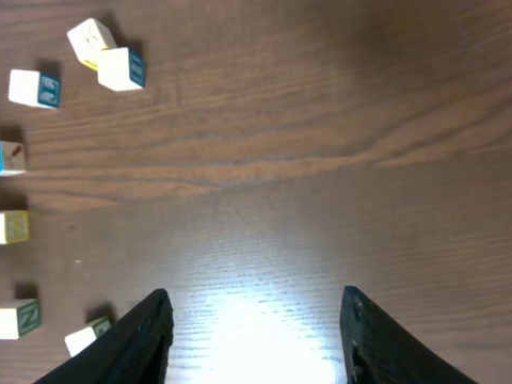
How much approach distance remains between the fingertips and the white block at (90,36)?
263 millimetres
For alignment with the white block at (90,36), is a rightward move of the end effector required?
no
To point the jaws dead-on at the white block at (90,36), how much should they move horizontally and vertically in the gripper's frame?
left by 144 millimetres; up by 69 millimetres
